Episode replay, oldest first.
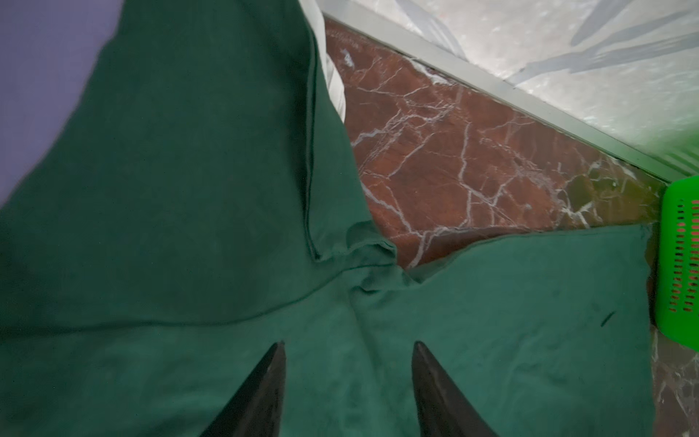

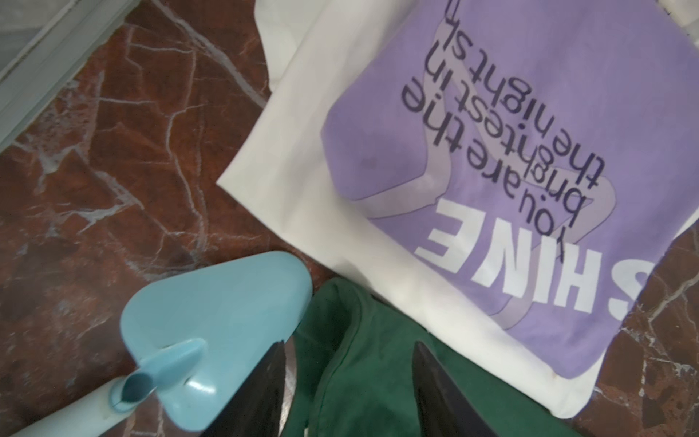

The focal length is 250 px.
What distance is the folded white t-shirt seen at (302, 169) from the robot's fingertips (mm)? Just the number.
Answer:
80
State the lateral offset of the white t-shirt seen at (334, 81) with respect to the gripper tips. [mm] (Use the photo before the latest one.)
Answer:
7 left
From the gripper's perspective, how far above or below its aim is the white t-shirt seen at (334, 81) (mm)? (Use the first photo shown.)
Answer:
91 up
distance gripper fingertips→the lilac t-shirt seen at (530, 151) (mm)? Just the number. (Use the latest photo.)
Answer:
127
